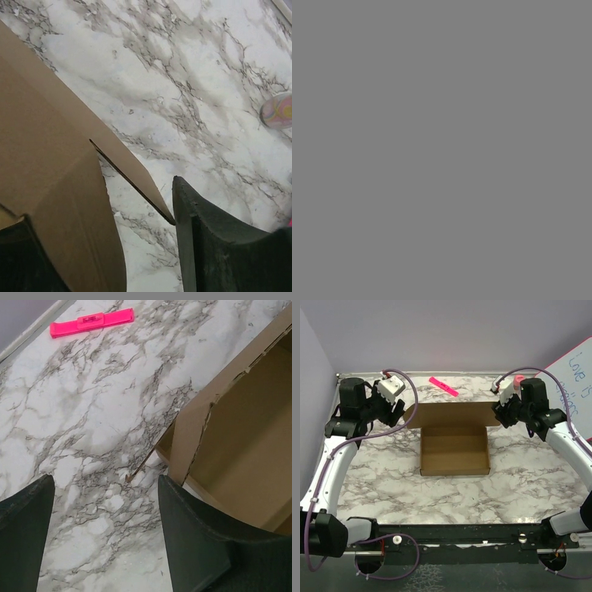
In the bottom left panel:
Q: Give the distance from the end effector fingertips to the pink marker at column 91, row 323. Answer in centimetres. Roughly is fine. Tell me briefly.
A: The distance separating the pink marker at column 91, row 323 from the fingertips is 42 centimeters.
